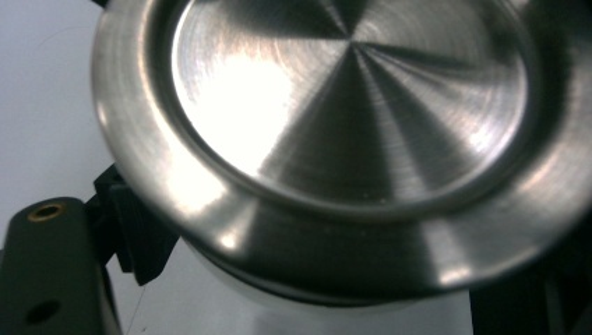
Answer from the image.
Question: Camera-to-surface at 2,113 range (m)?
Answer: Approximately 0.230 metres.

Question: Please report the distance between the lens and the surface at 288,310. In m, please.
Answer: Approximately 0.181 metres.

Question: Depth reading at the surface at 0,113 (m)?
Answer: Approximately 0.230 metres.

